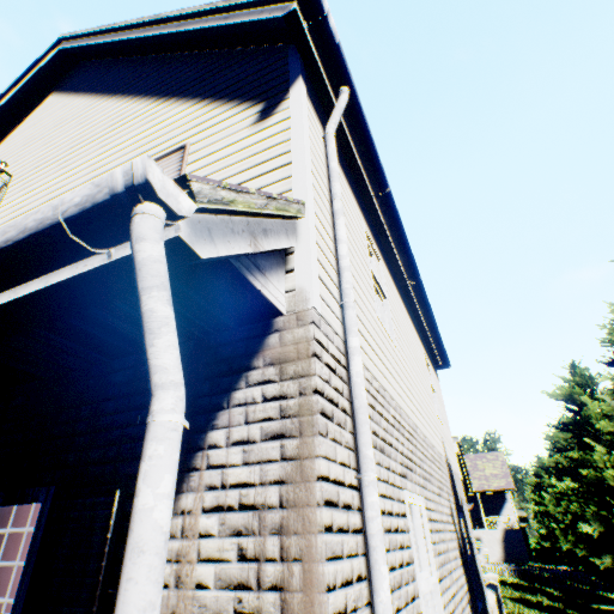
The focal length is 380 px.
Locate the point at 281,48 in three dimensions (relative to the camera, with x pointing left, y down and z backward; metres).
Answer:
(0.30, -3.02, -4.46)

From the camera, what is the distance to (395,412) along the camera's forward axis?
4.32m

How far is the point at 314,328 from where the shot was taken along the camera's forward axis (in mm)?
2475

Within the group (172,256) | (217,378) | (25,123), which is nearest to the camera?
(172,256)

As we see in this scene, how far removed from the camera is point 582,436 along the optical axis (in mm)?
21705

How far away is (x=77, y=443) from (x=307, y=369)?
6.36 feet

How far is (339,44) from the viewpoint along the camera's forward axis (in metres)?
4.21

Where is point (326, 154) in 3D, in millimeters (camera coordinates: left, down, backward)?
(-204, -1692, -4271)

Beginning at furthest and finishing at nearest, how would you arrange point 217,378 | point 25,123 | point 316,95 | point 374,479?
point 25,123
point 316,95
point 217,378
point 374,479

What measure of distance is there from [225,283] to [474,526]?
4906cm

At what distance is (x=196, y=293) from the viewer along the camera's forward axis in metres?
2.34

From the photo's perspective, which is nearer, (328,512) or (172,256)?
(172,256)

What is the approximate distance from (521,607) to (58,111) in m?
25.0

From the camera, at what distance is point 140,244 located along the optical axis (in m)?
1.29

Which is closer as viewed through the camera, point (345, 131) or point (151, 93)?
point (345, 131)

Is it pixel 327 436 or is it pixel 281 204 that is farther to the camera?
pixel 281 204

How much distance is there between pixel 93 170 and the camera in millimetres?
5123

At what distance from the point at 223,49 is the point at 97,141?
2.25m

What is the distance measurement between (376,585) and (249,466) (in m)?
0.96

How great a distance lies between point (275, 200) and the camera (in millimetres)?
2424

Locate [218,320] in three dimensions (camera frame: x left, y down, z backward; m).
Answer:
(0.62, 0.09, -2.64)

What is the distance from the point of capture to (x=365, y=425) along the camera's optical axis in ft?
8.56

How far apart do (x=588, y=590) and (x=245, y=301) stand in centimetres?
3462
